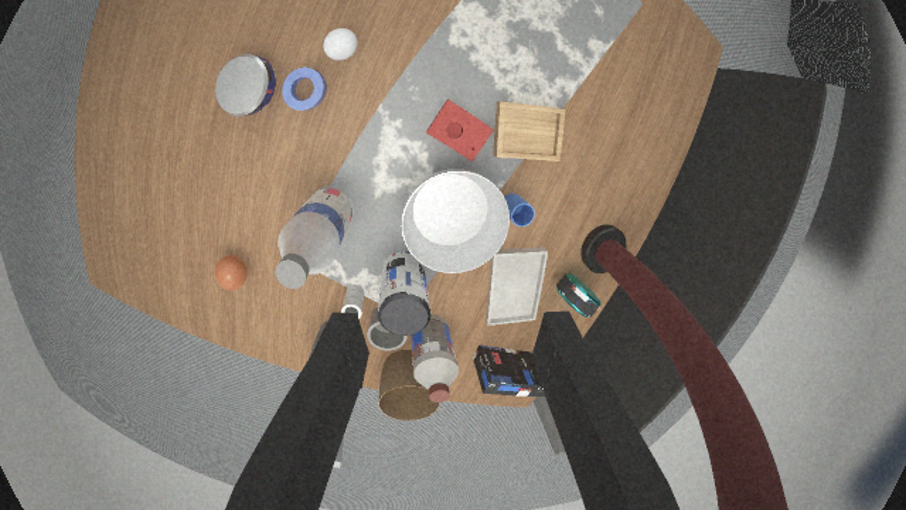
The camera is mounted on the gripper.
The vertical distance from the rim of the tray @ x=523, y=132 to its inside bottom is 1.0 cm.
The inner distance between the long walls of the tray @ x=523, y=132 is 6.2 cm.
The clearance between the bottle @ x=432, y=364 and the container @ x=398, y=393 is 1.7 cm.
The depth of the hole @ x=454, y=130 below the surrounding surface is 0.8 cm.
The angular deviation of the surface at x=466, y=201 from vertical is 90 deg.
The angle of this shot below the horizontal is 62 deg.
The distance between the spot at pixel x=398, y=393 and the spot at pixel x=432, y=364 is 19.6 cm.
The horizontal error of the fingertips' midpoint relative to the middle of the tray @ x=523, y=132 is 16.5 cm.
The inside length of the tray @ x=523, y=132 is 8.2 cm.
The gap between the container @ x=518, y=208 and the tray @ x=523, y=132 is 5.6 cm.
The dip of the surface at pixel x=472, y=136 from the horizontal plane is 0 deg.
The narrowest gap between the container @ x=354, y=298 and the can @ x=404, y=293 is 4.2 cm.
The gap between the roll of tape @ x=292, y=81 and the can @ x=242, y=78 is 1.7 cm.
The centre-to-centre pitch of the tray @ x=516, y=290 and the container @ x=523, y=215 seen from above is 14.8 cm.
